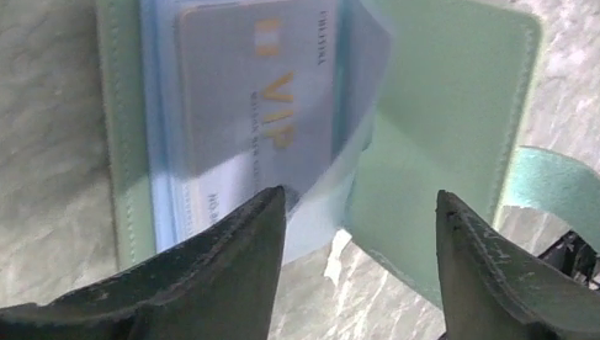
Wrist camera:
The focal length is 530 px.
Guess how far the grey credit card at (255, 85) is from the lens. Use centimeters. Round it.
About 17 cm.
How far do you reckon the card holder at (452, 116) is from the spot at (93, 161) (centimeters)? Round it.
About 11 cm.
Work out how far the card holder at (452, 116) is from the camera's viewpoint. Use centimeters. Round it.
About 16 cm.
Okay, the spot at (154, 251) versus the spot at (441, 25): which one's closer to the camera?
The spot at (441, 25).
